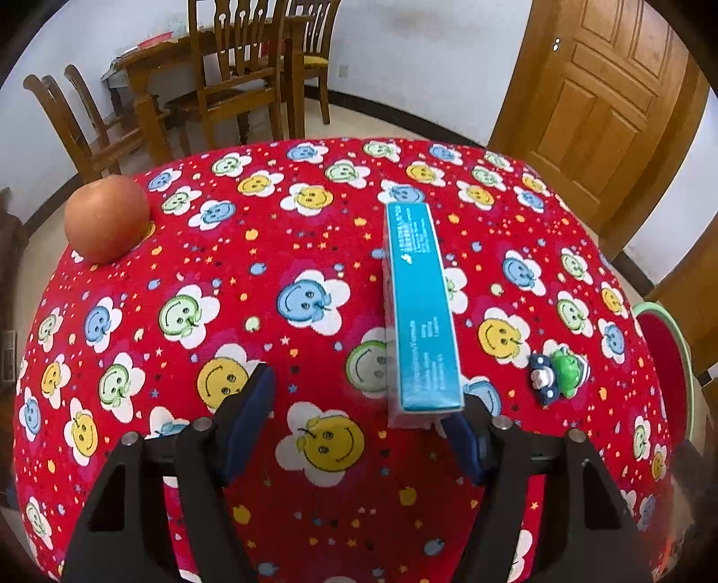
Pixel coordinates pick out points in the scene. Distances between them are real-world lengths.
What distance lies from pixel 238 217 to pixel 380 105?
181.6cm

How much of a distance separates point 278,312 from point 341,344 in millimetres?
37

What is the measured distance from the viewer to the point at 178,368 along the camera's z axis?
11.6 centimetres

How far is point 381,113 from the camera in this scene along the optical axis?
154.9 cm

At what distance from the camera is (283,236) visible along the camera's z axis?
0.554ft

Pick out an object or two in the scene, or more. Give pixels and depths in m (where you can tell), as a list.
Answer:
- toy (559, 372): 0.116 m
- apple (107, 218)
- cloth (314, 493): 0.093 m
- box (420, 305): 0.099 m

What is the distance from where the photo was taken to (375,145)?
0.246m

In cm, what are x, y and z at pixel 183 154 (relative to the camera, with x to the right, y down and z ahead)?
(-89.2, -73.9, 108.7)

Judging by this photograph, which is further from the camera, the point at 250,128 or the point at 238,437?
the point at 250,128

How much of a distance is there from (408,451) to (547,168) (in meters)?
1.797

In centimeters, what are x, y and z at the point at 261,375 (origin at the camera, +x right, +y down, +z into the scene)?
(-3.7, 3.1, 10.1)

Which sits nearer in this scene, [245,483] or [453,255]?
[245,483]

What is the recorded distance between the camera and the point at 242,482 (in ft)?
0.300

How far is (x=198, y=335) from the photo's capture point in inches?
5.00

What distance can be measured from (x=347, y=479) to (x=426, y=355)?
0.208 ft

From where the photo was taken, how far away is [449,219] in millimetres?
191

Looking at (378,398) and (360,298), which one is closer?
(378,398)

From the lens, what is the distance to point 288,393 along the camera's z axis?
117mm
